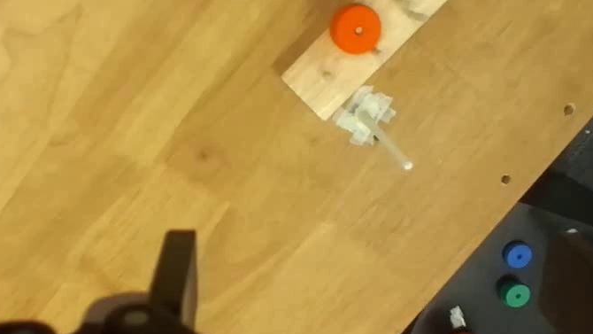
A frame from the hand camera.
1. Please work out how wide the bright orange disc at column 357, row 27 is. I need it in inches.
approx. 1.5 in
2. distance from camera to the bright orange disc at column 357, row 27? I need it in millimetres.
approx. 493 mm
